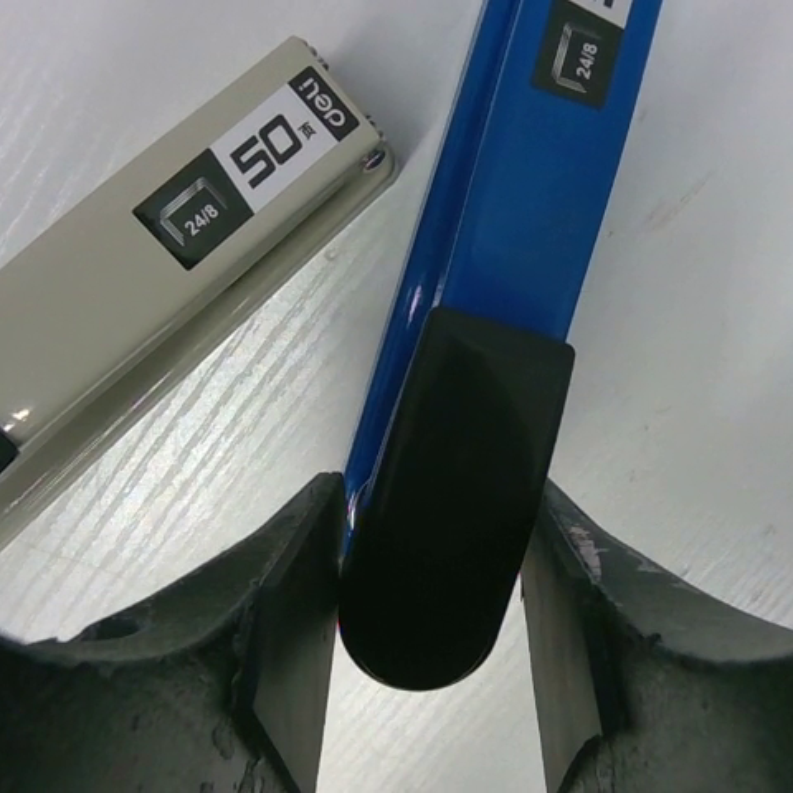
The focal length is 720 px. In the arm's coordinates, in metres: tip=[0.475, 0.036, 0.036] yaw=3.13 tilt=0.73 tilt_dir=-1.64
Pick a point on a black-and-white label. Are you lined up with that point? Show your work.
Black-and-white label: pixel (572, 73)
Going straight down, the gripper lands at: (431, 487)
Offset right in the image ≈ 0.024 m
Offset up in the image ≈ 0.076 m
Image right, in the arm's axes = (cos(yaw), sin(yaw)) = (cos(3.13), sin(3.13)) = (-1.000, 0.012)
Image up, in the arm's axes = (-sin(yaw), cos(yaw)) = (-0.012, -1.000)
Move = offset right * image right + offset up * image up = 0.024 * (-1.000, 0.012) + 0.076 * (-0.012, -1.000) = (-0.025, -0.076) m
Target = tip + move = (0.475, 0.036) + (-0.025, -0.076) = (0.450, -0.040) m
Length of the move = sqrt((-0.025)^2 + (-0.076)^2) = 0.080 m
Lined up (within 0.02 m)? 0.080 >= 0.02, so no
